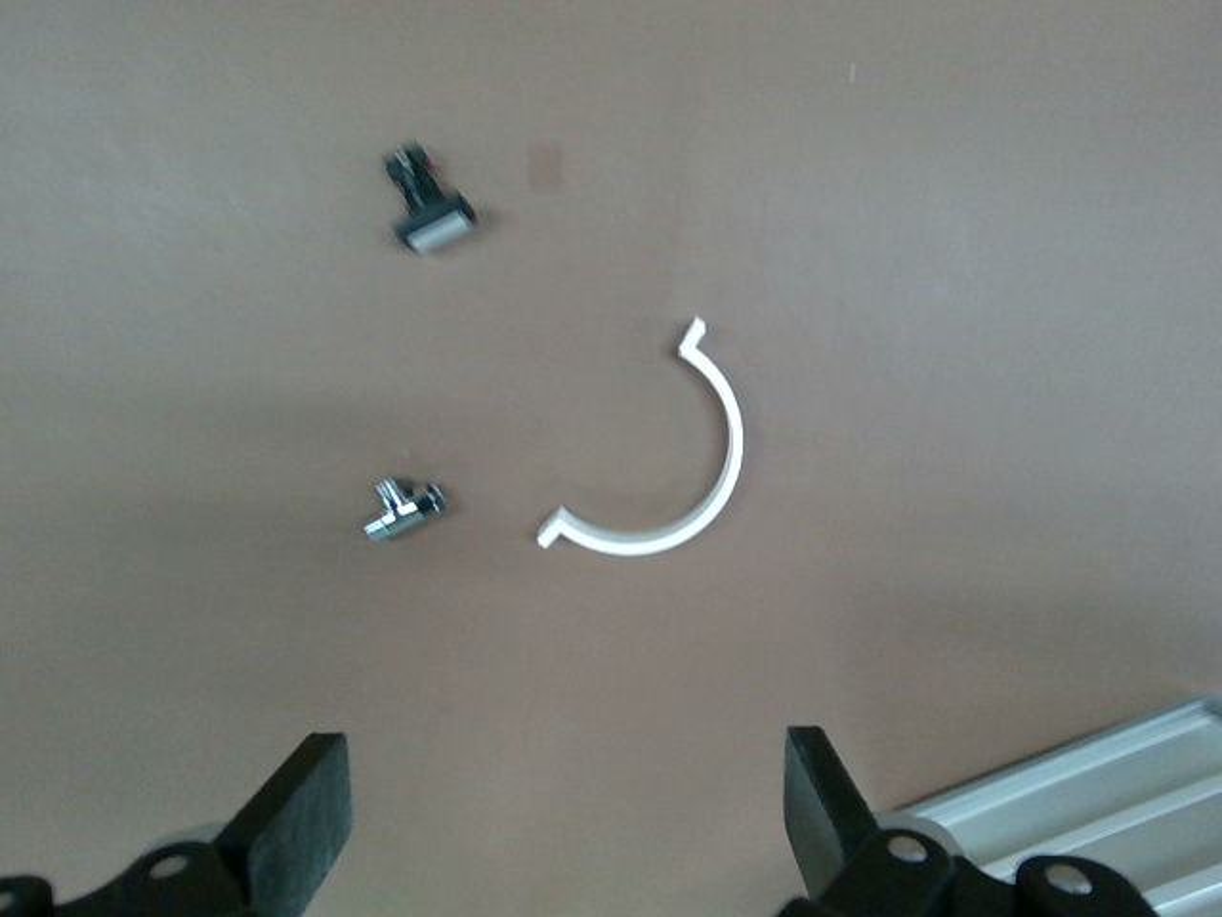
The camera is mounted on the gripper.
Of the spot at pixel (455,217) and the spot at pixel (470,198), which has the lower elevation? the spot at pixel (470,198)
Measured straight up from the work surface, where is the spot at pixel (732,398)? 0.6 inches
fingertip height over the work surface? 15.0 inches
